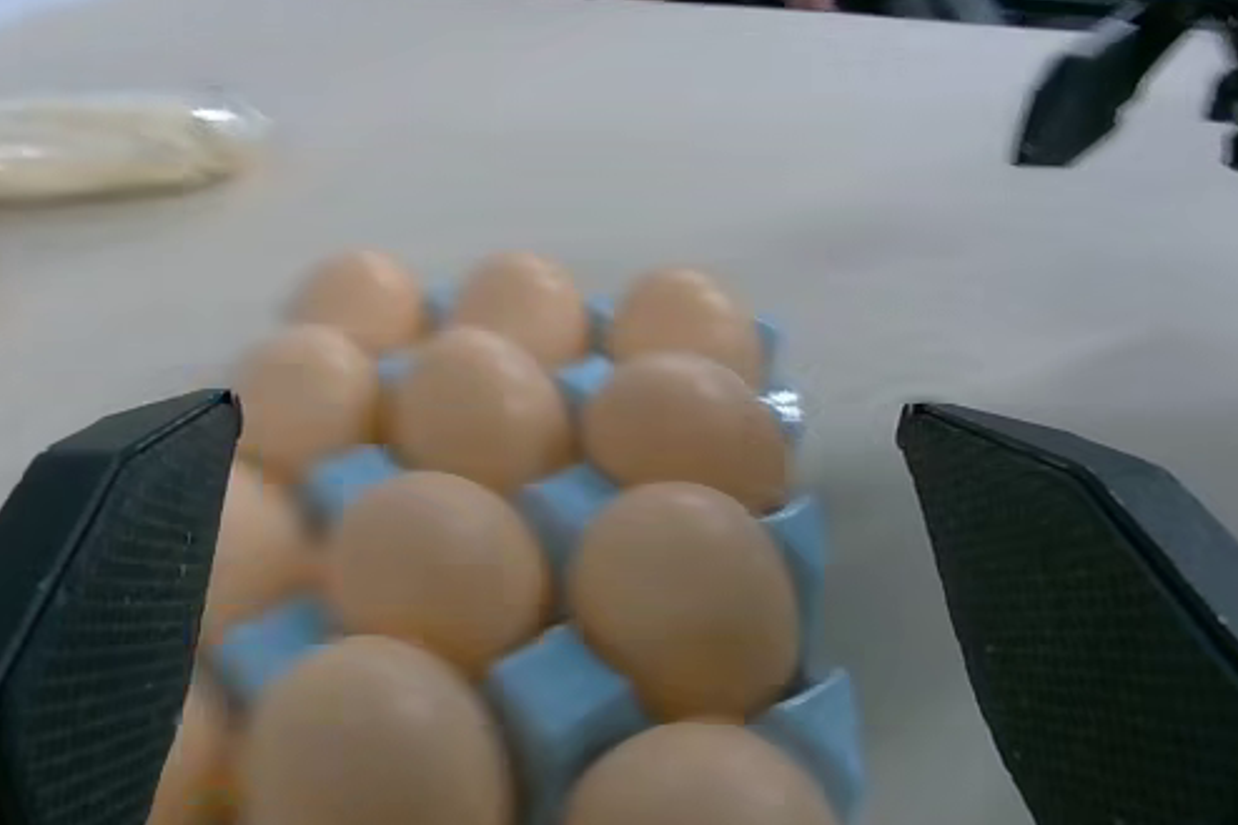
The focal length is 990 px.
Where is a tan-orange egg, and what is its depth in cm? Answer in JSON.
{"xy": [685, 600], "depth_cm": 17.4}
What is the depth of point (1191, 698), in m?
0.062
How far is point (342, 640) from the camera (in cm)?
16.2
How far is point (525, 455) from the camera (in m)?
0.217
